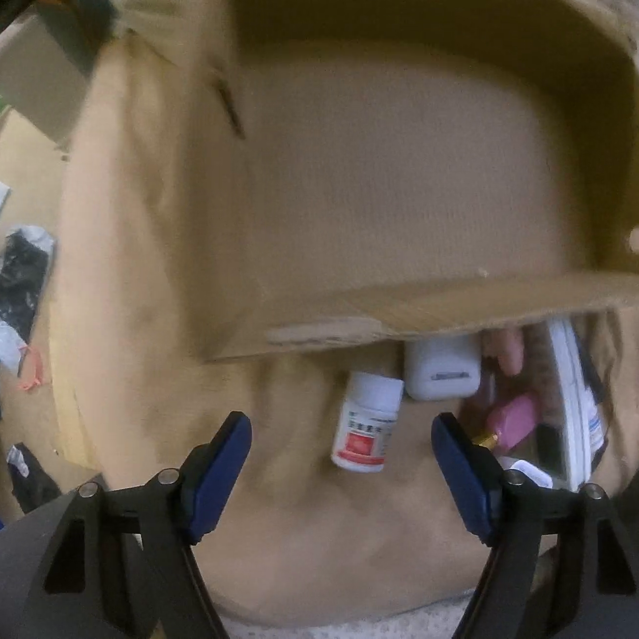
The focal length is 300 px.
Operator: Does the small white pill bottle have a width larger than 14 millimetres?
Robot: Yes.
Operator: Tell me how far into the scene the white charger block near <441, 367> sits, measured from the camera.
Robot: 147 millimetres.
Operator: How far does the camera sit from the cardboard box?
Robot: 152 millimetres.
